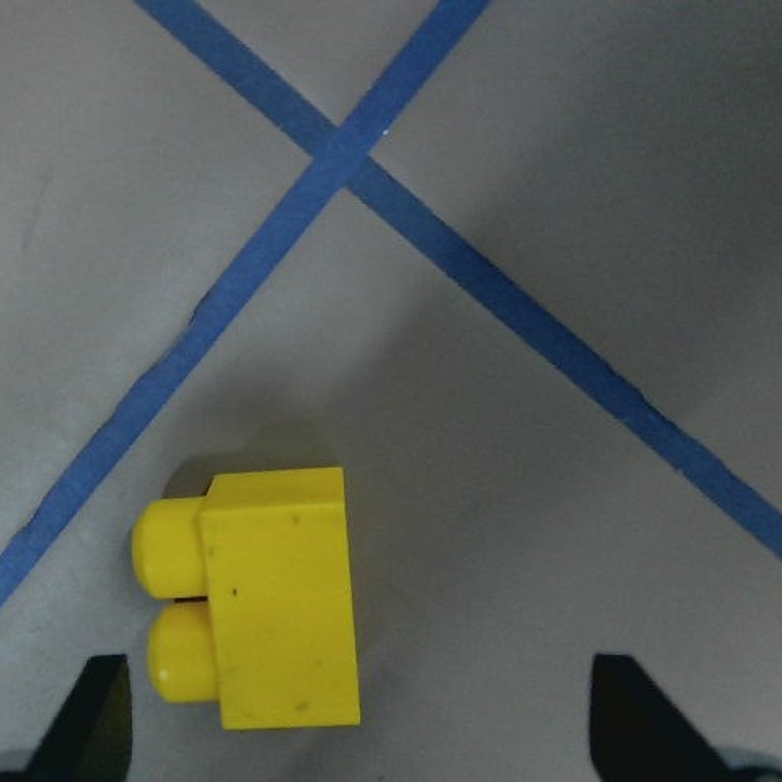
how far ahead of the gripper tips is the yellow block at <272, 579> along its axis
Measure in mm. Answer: 30 mm
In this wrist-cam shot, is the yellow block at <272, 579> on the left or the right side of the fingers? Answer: left
